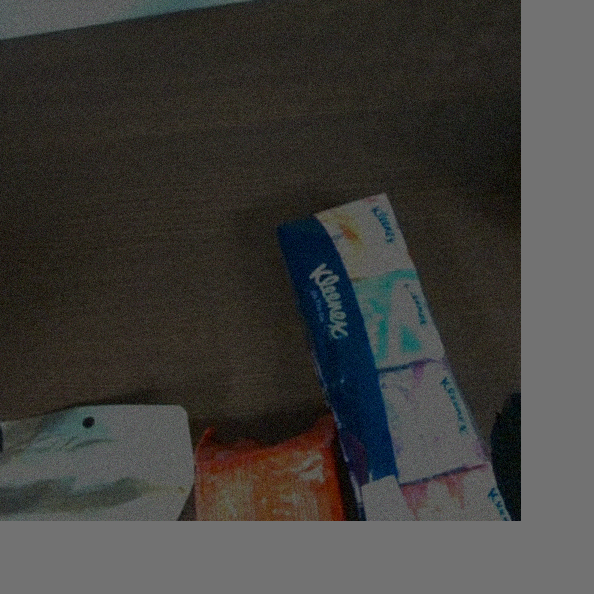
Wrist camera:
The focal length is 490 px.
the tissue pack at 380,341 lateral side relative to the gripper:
Right
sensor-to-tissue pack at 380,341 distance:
26 cm
